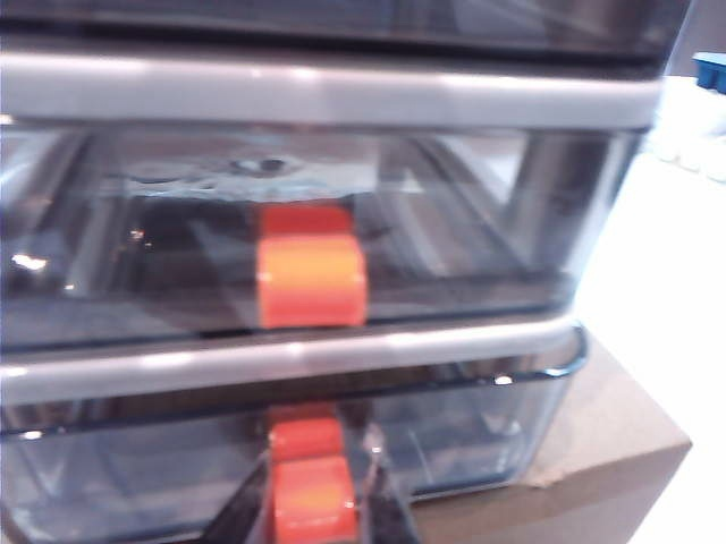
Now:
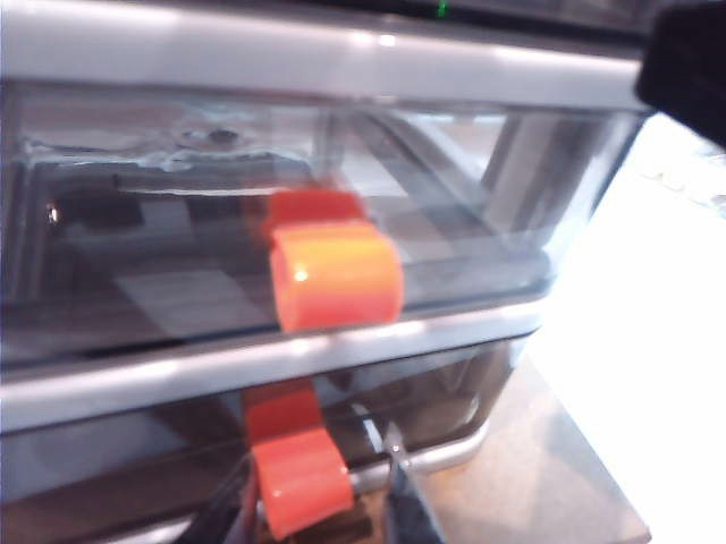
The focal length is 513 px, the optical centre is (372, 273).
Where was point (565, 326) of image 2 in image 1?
[599, 306]
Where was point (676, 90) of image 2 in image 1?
moved
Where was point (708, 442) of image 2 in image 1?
out of view
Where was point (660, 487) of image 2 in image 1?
[702, 441]
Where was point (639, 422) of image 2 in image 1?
[677, 386]
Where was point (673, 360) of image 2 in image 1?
[705, 330]
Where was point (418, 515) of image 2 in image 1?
on the gripper
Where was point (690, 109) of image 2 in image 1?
moved
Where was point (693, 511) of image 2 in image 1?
out of view
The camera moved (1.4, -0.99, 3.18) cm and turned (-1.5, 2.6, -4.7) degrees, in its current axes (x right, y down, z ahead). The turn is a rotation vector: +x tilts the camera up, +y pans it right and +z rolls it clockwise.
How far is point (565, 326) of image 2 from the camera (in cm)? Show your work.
Match in image 1: (599, 306)
Lens distortion: small
Corrected for the turn = (599, 306) rotated by (1.5, -2.6, 4.7) degrees = (569, 309)
Parallax in y = 309 - 326 = -17 px
Pixels from centre = 309 - 273 = 36 px
Depth = (focal length * move down - pixels from centre * move ahead) / parallax = (513 * (-0.99) - 36 * 3.18) / (-17) = (-507.87 - 114.48) / (-17) = -622.35 / (-17) = 36.6 cm
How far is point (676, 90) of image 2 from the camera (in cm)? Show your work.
Match in image 1: it moved, so can't triangulate
Estimated depth ~ 6.8 cm
